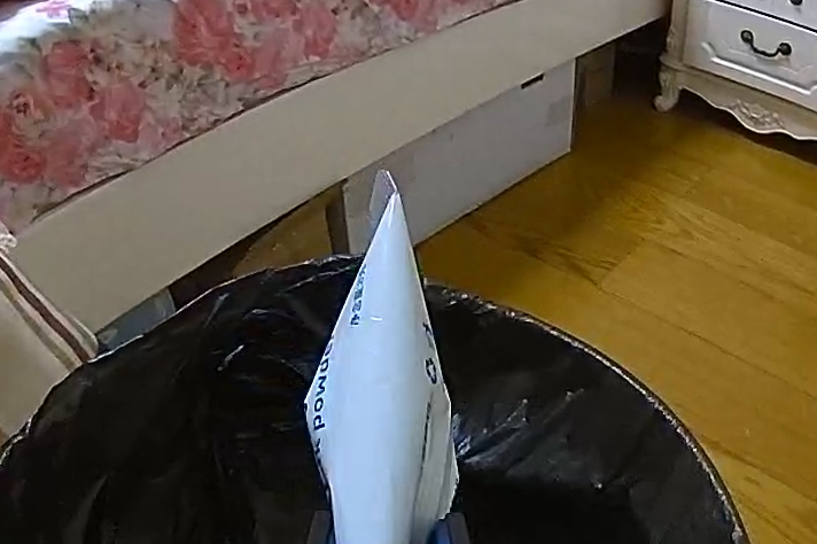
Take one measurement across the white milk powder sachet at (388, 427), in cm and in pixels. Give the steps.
True span ≈ 2.4 cm
Edge pixels: (311, 441), (451, 416)
Span in the image = √((451 − 311)² + (441 − 416)²) = 142 px
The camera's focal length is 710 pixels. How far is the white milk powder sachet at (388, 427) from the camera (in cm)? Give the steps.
Depth = focal length × true span ÷ span in the image = 710 × 2.4 ÷ 142 = 12.0 cm
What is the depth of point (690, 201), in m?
1.322
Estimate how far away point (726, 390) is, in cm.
97.0
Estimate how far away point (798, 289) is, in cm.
112.0
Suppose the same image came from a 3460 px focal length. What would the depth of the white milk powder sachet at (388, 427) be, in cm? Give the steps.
Depth = focal length × true span ÷ span in the image = 3460 × 2.4 ÷ 142 = 58.5 cm
